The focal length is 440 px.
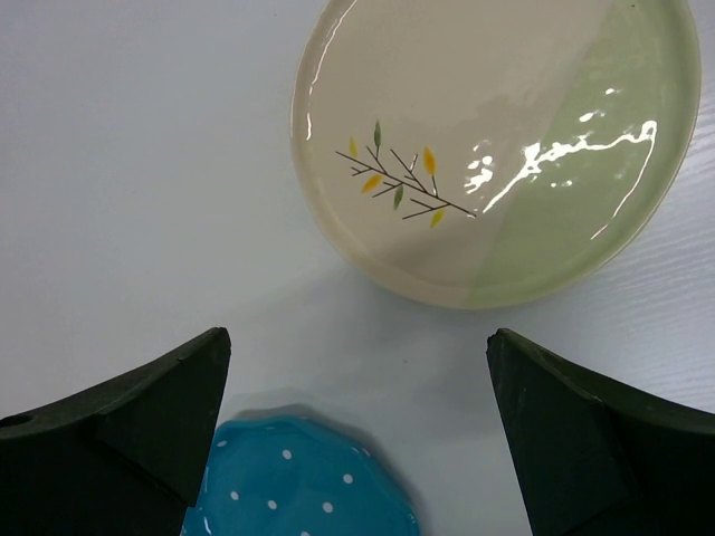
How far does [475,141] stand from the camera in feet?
0.78

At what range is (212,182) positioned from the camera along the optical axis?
309mm

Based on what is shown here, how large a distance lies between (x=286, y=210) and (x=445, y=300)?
0.392 ft

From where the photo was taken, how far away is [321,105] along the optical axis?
0.876ft

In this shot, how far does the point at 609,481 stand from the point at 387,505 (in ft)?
0.77

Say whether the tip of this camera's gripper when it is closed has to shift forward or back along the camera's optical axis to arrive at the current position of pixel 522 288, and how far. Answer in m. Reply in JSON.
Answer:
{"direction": "forward", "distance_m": 0.089}

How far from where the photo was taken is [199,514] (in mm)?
340

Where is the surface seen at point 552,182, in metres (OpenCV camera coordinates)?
(0.097, -0.047, 0.227)

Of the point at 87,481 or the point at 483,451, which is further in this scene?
the point at 483,451

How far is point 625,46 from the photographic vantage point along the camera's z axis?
209mm

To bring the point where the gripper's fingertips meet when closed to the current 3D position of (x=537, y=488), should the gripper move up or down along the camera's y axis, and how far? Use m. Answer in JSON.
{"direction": "down", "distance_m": 0.032}

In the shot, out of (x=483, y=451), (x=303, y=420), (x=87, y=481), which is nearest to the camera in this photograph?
(x=87, y=481)

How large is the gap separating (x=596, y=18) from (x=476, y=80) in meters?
0.06

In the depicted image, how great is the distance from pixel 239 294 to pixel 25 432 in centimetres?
25.1

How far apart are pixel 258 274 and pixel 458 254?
13.9cm

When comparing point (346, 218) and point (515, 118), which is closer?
point (515, 118)

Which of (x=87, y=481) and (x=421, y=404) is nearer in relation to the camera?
(x=87, y=481)

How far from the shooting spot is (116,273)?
354 mm

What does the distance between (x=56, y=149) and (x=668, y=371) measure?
462 mm

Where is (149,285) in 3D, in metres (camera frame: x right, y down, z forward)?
(-0.170, 0.009, 0.343)

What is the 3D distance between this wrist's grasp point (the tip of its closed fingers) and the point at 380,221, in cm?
12.7

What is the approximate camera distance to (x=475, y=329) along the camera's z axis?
0.26 m

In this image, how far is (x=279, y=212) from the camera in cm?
29.2

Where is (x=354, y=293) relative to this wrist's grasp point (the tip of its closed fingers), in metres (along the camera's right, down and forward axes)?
(-0.004, -0.009, 0.132)

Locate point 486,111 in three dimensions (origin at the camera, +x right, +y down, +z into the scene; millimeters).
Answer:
(65, -87, 235)

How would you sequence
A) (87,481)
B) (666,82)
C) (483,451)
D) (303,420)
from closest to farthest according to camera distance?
(87,481)
(666,82)
(483,451)
(303,420)

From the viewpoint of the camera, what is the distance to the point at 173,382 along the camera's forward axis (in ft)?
0.34
